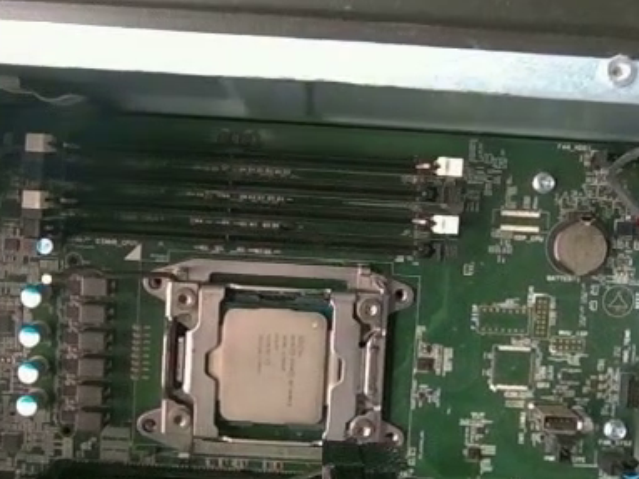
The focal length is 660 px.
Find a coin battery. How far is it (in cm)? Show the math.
Position in the image: (578, 244)
Opposite edges: (549, 247), (608, 247)
Span in pixels = 608 − 549 = 59 px
True span ≈ 2.3 cm
Depth = focal length × true span / span in pixels = 660 × 2.3 / 59 = 25.7 cm
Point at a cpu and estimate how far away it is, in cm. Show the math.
Position in the image: (269, 366)
Opposite edges: (265, 425), (269, 308)
Span in pixels = √((269 − 265)² + (425 − 308)²) = 117 px
True span ≈ 4.5 cm
Depth = focal length × true span / span in pixels = 660 × 4.5 / 117 = 25.4 cm
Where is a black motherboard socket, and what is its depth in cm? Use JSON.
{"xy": [177, 373], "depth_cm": 25.3}
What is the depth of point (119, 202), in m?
0.255
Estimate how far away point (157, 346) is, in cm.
25.8
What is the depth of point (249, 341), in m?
0.250
